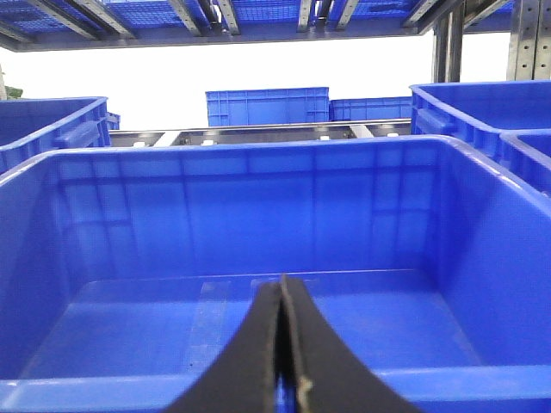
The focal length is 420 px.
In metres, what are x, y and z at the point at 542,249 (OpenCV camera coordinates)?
(0.179, 0.035, 0.283)

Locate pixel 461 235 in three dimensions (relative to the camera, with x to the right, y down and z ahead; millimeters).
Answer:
(178, 37, 404)

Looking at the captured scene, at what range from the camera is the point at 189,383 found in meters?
0.166

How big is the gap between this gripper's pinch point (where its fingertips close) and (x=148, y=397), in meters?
0.081

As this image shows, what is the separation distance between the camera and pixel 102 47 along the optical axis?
2.080 m

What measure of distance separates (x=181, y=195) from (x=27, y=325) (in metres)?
0.185

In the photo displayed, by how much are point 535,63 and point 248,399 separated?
1555 millimetres

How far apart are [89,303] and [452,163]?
1.336ft

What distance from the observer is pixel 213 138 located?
3.710ft

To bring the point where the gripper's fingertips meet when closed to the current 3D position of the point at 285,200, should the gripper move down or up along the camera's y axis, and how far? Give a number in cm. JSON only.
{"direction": "up", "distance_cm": 2.8}

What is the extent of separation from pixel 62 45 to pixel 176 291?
6.613 feet

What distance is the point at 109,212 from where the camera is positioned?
1.536 feet

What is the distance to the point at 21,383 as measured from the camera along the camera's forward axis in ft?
0.547

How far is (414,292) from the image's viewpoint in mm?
463

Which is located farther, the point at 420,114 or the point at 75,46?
the point at 75,46

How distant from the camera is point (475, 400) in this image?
161mm

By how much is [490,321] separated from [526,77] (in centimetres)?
124.3

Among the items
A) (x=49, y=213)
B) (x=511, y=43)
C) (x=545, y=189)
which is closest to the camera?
(x=545, y=189)

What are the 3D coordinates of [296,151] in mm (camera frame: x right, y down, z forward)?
(25, -47, 441)

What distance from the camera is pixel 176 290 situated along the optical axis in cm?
48.3

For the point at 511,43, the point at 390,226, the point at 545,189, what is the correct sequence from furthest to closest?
1. the point at 511,43
2. the point at 390,226
3. the point at 545,189

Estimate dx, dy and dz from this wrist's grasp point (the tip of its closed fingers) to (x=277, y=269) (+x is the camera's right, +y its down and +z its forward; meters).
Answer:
(0.003, 0.054, 0.382)

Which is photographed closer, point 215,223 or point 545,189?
point 545,189

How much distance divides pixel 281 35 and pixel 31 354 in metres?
1.940

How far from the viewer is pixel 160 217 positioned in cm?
47.0

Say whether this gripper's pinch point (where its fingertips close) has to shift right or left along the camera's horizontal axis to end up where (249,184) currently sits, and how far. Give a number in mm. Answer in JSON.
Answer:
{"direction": "left", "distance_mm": 28}
